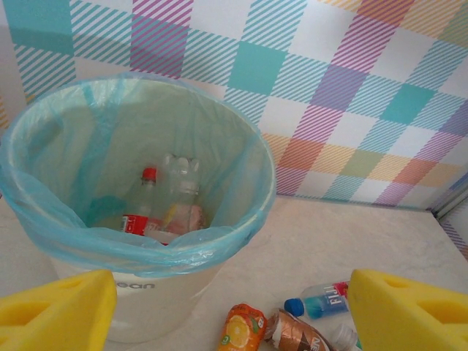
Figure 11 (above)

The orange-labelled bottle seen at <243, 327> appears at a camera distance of 43 centimeters.
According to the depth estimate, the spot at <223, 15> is 45 centimeters from the camera.
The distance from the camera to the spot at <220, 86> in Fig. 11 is 54 centimeters.
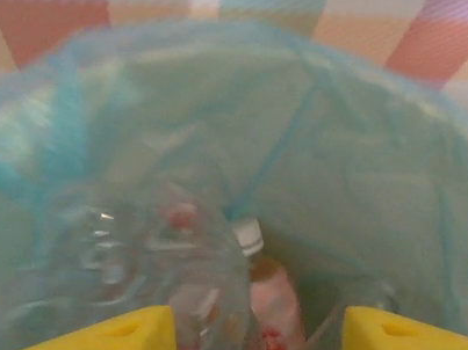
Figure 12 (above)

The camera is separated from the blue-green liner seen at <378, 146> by 21 centimeters.
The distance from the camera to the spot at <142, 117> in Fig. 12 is 20 centimeters.
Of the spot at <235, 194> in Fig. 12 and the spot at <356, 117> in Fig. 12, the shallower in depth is the spot at <356, 117> in Fig. 12.
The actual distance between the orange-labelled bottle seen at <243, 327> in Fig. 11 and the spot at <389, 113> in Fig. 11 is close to 53 centimeters.
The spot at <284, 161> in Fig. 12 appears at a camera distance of 25 centimeters.
